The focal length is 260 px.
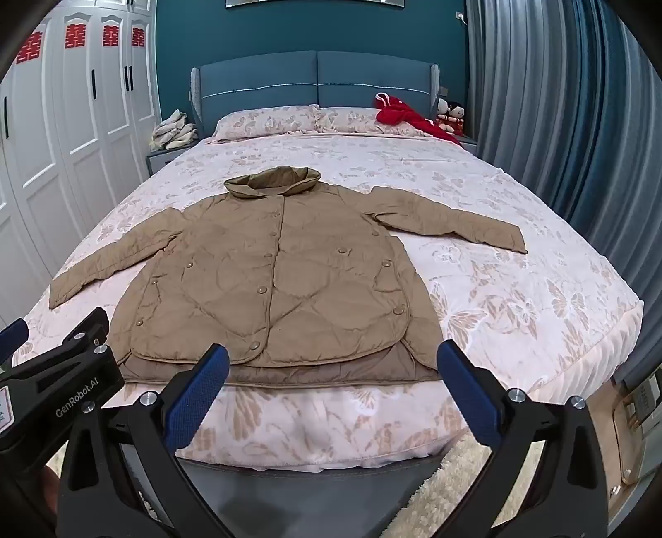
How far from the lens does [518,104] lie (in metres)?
1.10

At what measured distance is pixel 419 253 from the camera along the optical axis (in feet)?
1.54

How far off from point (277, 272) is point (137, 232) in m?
0.44

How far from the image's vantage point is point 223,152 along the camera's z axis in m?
1.12

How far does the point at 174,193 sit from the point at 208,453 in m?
0.82

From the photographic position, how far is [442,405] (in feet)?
0.82

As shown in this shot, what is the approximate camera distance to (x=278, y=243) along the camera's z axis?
443 millimetres

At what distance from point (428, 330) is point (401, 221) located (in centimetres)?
28.8

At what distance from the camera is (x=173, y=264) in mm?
405

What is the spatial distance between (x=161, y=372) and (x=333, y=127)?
59.14 inches

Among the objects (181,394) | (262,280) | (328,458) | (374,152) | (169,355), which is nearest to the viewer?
(181,394)

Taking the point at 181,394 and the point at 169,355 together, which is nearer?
the point at 181,394

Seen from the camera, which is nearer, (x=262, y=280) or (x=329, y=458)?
(x=329, y=458)

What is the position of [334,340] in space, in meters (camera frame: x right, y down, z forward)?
(0.003, 0.083, 0.286)

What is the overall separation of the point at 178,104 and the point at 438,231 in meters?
2.29

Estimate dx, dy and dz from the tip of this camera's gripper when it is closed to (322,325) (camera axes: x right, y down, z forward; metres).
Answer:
(-0.012, 0.032, 0.172)

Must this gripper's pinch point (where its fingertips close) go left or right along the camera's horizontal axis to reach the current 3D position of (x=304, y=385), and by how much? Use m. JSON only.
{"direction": "left", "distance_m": 0.030}

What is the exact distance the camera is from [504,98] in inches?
48.18

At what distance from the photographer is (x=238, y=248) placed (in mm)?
423

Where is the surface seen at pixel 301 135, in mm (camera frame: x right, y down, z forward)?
(-176, -773, 1329)

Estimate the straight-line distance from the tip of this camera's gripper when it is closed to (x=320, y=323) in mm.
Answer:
177

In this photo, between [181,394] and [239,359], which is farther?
[239,359]

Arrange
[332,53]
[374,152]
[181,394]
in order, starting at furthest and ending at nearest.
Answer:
[332,53] → [374,152] → [181,394]

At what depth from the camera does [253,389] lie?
0.27 metres

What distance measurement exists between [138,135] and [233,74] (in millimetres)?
879

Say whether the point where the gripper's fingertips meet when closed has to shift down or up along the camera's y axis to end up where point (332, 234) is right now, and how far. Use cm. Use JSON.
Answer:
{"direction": "up", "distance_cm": 10.0}

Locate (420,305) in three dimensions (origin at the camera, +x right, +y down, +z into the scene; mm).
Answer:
(126, 52, 340)
